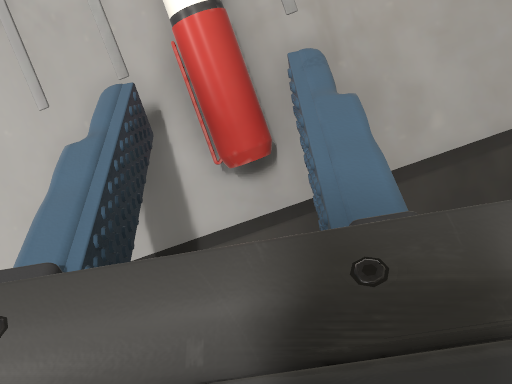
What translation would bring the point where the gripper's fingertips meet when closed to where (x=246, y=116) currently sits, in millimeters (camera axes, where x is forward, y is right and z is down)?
(-3, 9, 7)

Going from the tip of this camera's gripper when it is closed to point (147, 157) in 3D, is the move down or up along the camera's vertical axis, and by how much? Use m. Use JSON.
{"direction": "down", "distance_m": 0.020}

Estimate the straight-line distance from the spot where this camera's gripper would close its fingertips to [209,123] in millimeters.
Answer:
9

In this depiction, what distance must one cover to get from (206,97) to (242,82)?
12 mm

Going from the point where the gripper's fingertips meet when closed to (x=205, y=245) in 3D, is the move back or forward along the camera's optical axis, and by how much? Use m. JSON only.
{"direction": "forward", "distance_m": 0.019}

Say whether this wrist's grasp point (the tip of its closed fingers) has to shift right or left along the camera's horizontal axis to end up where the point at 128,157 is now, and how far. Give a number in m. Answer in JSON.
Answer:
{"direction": "left", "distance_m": 0.021}

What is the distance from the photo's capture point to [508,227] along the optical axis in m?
0.062

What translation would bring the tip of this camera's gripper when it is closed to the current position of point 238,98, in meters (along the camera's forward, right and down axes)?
(-0.004, 0.007, 0.002)

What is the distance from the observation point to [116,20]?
0.160 m

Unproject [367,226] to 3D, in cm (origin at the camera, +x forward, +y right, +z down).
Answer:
(6.7, 1.5, 0.5)

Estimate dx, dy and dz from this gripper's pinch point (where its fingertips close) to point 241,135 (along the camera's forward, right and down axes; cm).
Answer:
(-0.3, 0.8, 1.3)

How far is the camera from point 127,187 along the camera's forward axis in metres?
0.121

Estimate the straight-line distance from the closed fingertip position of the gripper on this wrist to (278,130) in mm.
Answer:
26

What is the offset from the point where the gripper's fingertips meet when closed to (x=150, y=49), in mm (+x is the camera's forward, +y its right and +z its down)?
(12, -23, -18)

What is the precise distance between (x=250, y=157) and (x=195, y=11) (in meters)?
0.046

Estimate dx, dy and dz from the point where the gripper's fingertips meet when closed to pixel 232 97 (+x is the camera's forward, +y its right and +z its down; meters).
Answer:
(-0.004, 0.005, 0.001)

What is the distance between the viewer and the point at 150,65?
0.162 meters

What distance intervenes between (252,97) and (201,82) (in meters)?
0.016

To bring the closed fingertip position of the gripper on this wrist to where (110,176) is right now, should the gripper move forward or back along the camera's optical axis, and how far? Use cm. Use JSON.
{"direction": "back", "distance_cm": 3.8}

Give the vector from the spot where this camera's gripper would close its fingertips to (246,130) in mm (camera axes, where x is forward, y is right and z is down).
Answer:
(-3, 9, 11)
